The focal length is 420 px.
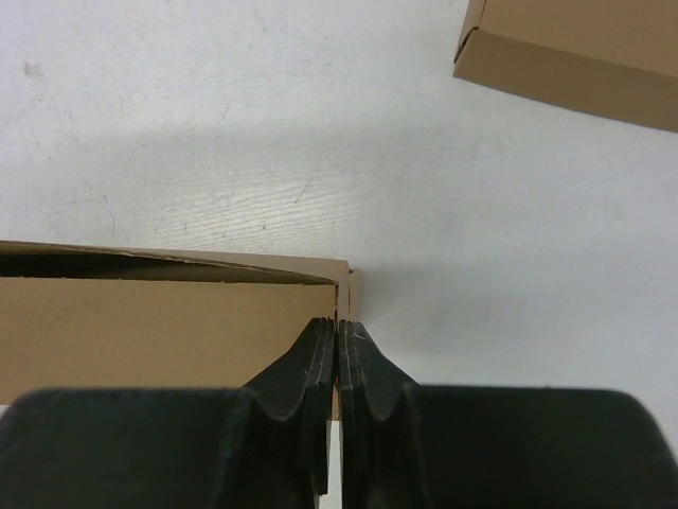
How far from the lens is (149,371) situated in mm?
178

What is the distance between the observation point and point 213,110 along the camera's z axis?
36.6cm

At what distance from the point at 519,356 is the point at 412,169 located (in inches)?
7.27

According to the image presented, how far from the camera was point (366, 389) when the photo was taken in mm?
78

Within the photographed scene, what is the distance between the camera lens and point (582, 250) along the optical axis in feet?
1.15

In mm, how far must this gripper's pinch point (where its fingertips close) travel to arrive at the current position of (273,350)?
41

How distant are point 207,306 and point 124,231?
9.51 inches

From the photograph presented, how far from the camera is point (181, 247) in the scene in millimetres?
371

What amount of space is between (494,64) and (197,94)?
0.25m

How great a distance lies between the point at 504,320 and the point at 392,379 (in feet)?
0.99

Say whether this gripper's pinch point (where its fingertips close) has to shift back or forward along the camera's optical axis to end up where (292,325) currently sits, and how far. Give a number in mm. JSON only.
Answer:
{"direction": "forward", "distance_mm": 26}

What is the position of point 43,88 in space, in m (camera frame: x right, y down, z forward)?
(-0.267, -0.150, 0.375)

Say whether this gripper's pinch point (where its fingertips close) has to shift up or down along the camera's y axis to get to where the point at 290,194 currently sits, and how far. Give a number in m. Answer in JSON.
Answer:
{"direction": "up", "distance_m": 0.070}

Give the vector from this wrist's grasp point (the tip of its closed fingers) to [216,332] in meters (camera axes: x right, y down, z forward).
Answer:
(-0.048, 0.015, 0.028)

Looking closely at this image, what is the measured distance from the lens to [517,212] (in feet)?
1.16

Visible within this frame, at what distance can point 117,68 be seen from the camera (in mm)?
370

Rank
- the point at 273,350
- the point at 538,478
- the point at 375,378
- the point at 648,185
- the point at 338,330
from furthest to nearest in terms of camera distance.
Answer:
the point at 648,185
the point at 273,350
the point at 338,330
the point at 375,378
the point at 538,478

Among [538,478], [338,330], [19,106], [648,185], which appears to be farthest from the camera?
[19,106]

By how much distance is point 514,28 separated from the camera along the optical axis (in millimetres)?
288

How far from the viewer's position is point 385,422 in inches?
1.57

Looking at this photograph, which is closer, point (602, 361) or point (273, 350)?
point (273, 350)

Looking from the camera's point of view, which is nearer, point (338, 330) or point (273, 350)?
point (338, 330)

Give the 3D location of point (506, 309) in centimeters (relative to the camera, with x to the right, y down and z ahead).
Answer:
(14.5, 4.8, 35.4)

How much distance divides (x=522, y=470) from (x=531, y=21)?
1.101ft

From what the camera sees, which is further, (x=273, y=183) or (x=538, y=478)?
(x=273, y=183)

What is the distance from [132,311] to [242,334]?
0.166ft

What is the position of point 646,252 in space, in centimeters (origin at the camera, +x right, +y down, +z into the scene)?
(26.0, 0.0, 34.6)
